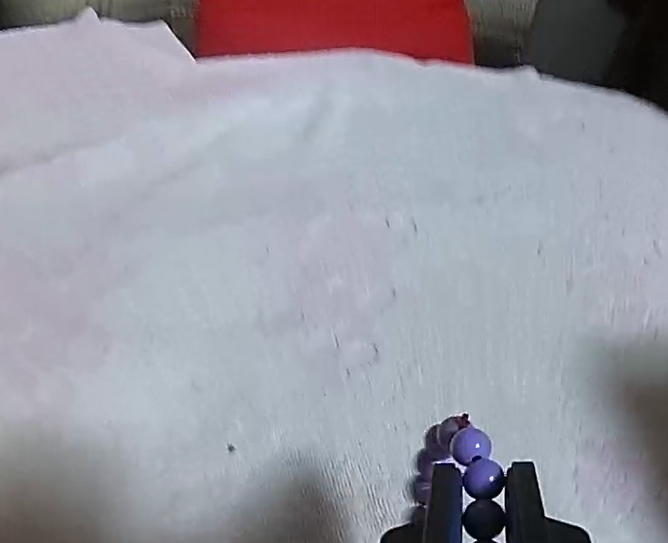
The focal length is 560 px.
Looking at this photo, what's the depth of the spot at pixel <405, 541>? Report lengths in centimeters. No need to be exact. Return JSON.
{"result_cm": 9}
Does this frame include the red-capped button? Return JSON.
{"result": false}
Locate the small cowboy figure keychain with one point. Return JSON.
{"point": null}
